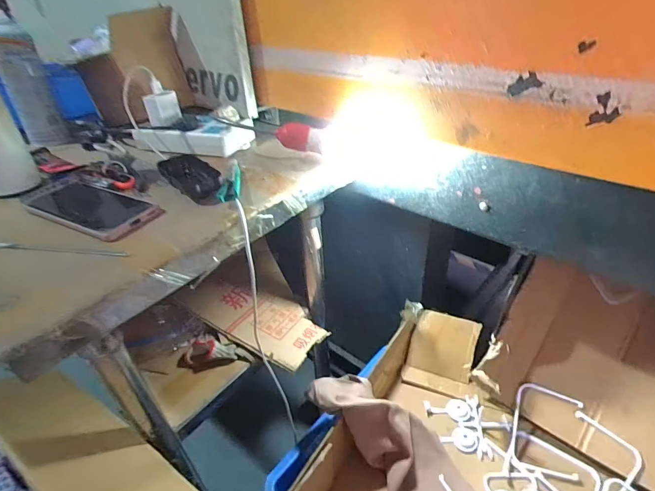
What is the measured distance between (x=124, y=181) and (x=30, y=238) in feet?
0.477

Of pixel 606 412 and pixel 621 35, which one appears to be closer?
pixel 621 35

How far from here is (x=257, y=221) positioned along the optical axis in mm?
484

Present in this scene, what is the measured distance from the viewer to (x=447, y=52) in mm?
403

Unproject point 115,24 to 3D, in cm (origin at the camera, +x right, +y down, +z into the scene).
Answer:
(-31.9, -33.3, 57.5)

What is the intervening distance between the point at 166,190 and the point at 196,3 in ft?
1.013

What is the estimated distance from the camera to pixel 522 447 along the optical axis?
68.0 centimetres

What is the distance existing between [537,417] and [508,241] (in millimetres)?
358

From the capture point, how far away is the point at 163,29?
646 mm

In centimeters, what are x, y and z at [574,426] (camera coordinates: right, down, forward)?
(41.8, 30.7, 64.8)

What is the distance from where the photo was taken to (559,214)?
456 millimetres

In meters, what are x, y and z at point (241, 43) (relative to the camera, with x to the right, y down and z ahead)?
(-0.129, -0.302, 0.571)

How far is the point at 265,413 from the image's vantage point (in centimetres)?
100.9

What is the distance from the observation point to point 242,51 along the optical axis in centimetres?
57.6

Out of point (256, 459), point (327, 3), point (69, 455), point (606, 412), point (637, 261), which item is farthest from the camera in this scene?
point (256, 459)

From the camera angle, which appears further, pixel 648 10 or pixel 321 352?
pixel 321 352

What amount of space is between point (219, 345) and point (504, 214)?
0.501m

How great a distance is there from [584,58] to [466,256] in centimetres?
134.7

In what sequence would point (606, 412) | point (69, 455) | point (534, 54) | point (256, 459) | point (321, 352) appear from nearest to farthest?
1. point (534, 54)
2. point (69, 455)
3. point (606, 412)
4. point (321, 352)
5. point (256, 459)

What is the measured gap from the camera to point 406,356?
2.690 ft

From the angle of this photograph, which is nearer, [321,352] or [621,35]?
[621,35]

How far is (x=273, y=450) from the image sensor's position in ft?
3.290

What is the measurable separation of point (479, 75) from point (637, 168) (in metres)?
0.169
